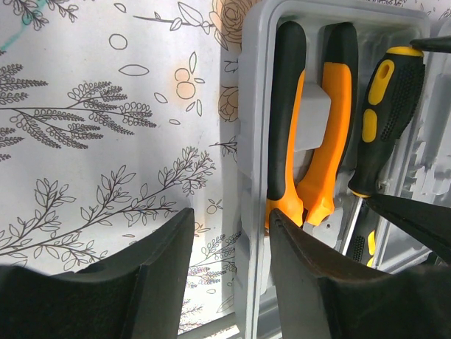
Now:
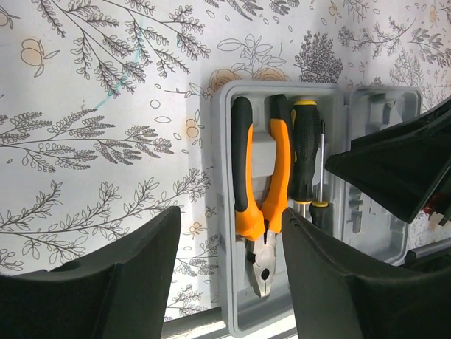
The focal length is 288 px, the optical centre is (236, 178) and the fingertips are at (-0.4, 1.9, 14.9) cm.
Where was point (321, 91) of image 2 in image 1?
[399, 20]
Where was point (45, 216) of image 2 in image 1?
out of view
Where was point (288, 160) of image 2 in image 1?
[346, 127]
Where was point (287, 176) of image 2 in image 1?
[340, 149]
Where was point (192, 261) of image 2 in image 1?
[191, 271]
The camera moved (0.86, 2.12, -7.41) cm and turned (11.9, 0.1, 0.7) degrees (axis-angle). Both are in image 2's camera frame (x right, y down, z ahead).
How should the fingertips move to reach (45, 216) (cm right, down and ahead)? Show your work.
Match in image 1: out of view, so can't triangulate
Depth: about 16.8 cm
Right of the camera: about -11.3 cm
Down from the camera: about 2.3 cm
From the fingertips = (right, down, depth) - fingertips = (-11.3, 2.3, 16.8) - (-0.4, 1.9, 14.9) = (-10.9, 0.4, 1.9) cm
Between the fingers? no
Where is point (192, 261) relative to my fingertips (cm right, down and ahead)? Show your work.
Match in image 1: (191, 271)
Lens distortion: small
Without the rotation = (191, 271) rotated by (-11.9, -0.1, -0.7) degrees = (188, 344)
Disparity in y = 344 - 261 = 83 px
Pixels from centre = 344 - 178 = 166 px
Depth = (focal length * move down - pixels from centre * move ahead) / disparity = (288 * 2.12 - 166 * (-7.41)) / 83 = (610.56 - (-1230.06)) / 83 = 1840.62 / 83 = 22.2 cm
Right of the camera = (x - centre x) * depth / focal length = (192 - 236) * 22.2 / 288 = -3.4 cm
Down from the camera = (y - centre y) * depth / focal length = (261 - 178) * 22.2 / 288 = 6.4 cm
From the fingertips = (right, down, depth) - fingertips = (-3.4, 6.4, 22.2) - (-0.4, 1.9, 14.9) = (-3.0, 4.5, 7.3) cm
Between the fingers? no
